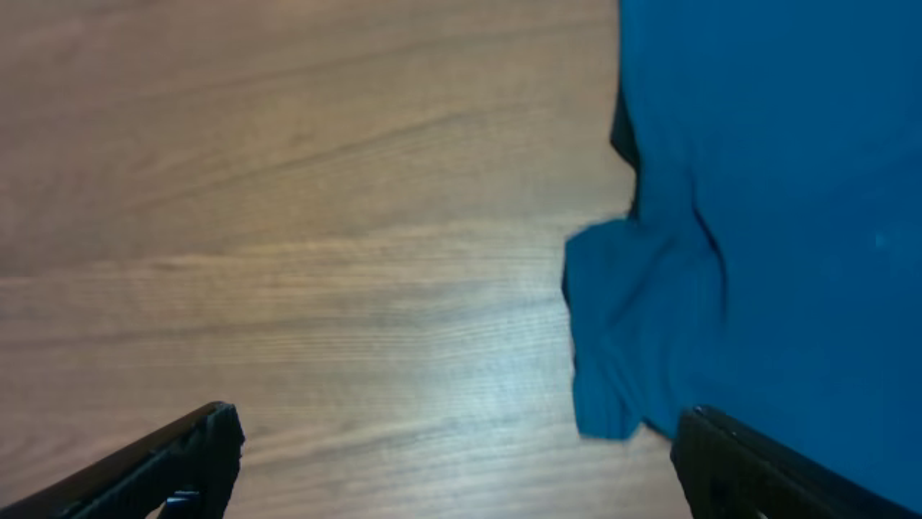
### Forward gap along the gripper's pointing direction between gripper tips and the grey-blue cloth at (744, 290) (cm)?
21.2 cm from the fingertips.

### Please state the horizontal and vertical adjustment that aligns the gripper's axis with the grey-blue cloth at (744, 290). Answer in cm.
You'd move 19.7 cm right and 8.3 cm down.

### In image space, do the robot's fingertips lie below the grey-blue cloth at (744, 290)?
Yes.

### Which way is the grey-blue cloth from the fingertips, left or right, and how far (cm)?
Around 19.7 cm right.

